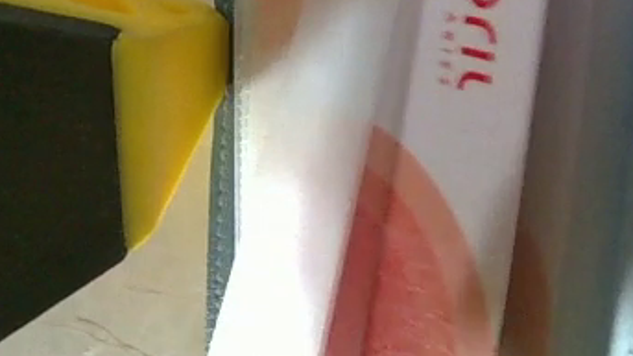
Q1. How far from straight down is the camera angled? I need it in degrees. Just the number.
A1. 42

